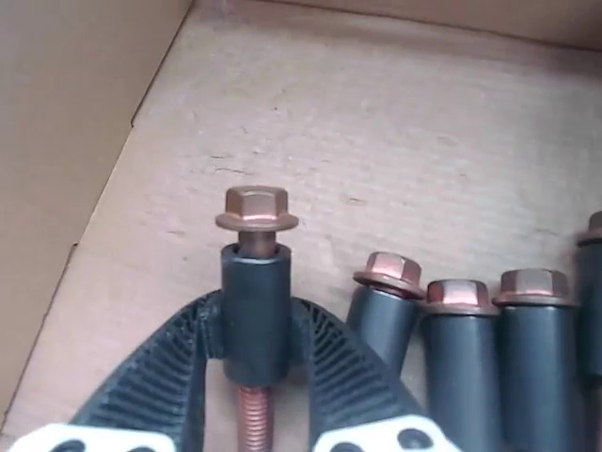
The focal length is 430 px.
How big is the depth gap between the cardboard box at (85,113) and the dark cylindrical sleeve at (255,282) in inches? 2.0
Tell me how much more distant the spot at pixel (91,105) is than the spot at pixel (321,372). (in inches) 2.6
The spot at pixel (460,410) or the spot at pixel (491,135): which one is farther away from the camera? spot at pixel (491,135)
What distance is the copper-coloured bolt at (257,208) from the camera at in inches? 4.2
Can you estimate how far the copper-coloured bolt at (257,208) is from the spot at pixel (460,410) in inches? 3.0
How long would a straight line from the cardboard box at (85,113) to the dark cylindrical sleeve at (255,282) be in inches? 4.0
